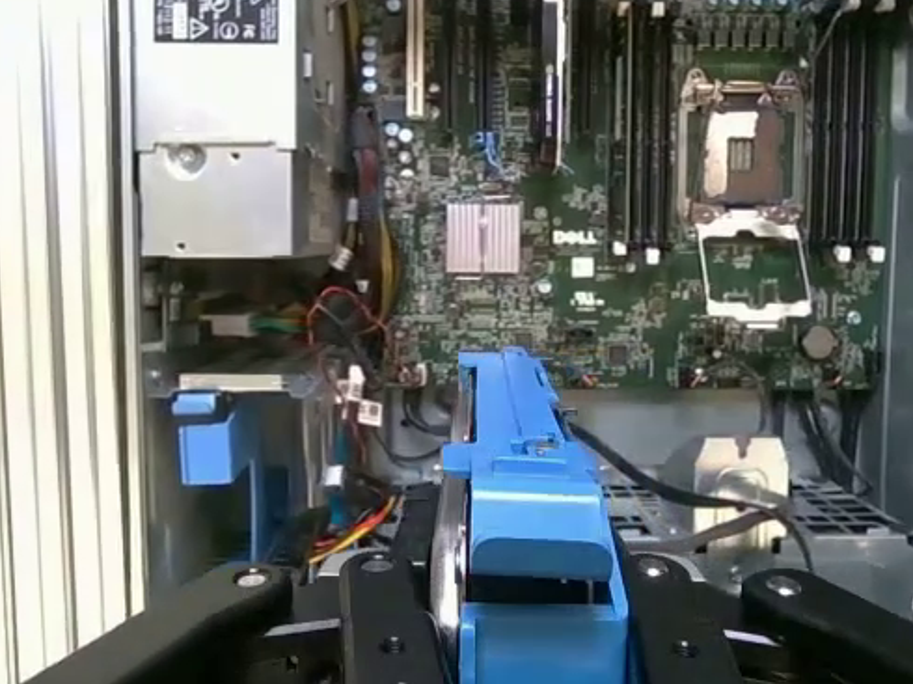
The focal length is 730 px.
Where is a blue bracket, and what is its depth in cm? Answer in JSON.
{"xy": [537, 500], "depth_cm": 9.9}
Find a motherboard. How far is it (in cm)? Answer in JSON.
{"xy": [626, 99], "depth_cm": 43.5}
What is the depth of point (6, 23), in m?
0.454
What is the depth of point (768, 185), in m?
0.442
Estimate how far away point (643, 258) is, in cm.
44.5
